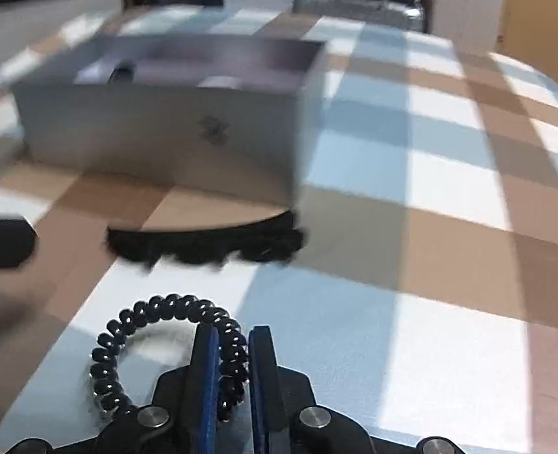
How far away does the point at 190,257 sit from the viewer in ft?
0.564

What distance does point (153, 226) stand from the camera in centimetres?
19.3

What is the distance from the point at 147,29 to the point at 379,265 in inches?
18.80

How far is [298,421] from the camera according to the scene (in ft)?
0.253

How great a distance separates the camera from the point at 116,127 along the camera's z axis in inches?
7.74

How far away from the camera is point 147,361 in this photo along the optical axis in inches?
5.42

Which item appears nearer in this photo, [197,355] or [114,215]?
[197,355]

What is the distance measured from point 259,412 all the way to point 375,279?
0.103 metres

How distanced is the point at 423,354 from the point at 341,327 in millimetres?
35

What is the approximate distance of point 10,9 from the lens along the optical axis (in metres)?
0.590

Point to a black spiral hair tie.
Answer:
(120, 335)

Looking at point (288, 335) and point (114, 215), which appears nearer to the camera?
point (288, 335)

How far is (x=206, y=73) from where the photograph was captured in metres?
0.265

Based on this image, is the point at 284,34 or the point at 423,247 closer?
the point at 423,247

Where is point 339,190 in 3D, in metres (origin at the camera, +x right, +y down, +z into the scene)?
(0.034, -0.020, 0.220)

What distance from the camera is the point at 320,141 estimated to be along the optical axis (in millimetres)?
259

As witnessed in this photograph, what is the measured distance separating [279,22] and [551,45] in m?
1.947

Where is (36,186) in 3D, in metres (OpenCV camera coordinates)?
(-0.150, -0.026, 0.216)
